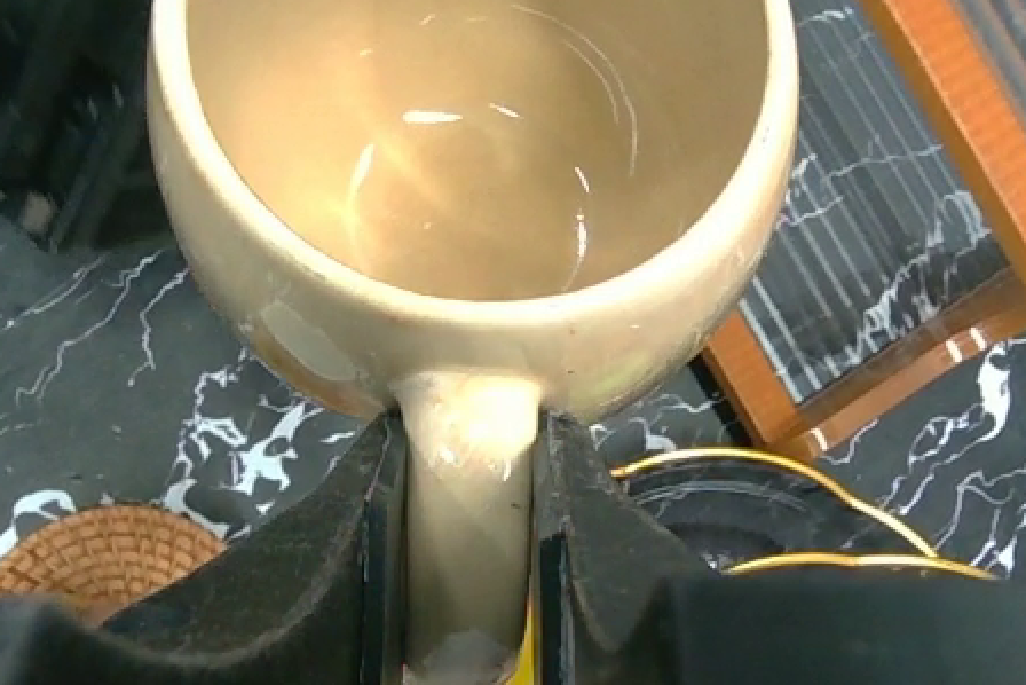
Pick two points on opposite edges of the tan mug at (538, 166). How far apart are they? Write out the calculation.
Actual size ≈ 8.6 cm
Opposite edges: (236, 324), (792, 34)
Size in pixels = √((792 − 236)² + (324 − 34)²) = 627 px
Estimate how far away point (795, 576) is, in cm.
3.4
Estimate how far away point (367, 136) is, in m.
0.178
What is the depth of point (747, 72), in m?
0.141
